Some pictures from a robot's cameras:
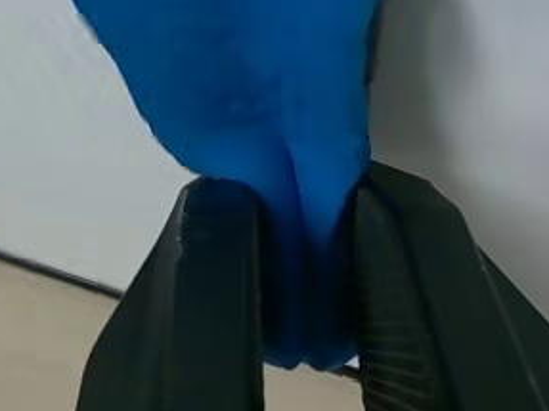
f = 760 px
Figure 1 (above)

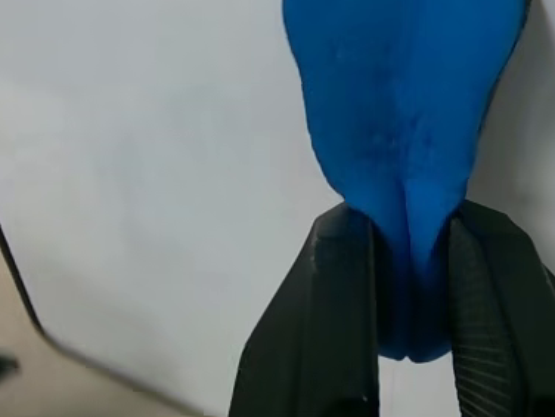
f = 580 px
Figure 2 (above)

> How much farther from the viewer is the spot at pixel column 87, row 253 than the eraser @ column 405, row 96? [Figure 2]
104 mm
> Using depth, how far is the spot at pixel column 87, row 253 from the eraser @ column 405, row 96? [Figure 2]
133 mm
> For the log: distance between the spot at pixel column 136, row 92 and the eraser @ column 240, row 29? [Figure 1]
16 mm
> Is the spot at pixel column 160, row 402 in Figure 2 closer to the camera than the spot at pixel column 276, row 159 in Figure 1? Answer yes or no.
no
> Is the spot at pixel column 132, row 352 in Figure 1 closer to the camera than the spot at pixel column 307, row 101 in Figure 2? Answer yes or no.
yes
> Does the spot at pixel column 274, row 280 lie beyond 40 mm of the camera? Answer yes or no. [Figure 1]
yes
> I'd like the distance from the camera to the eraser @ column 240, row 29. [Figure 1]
83 mm
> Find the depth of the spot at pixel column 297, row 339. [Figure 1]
94 mm
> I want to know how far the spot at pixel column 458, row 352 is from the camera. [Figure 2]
84 mm
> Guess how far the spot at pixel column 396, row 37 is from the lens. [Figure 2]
82 mm
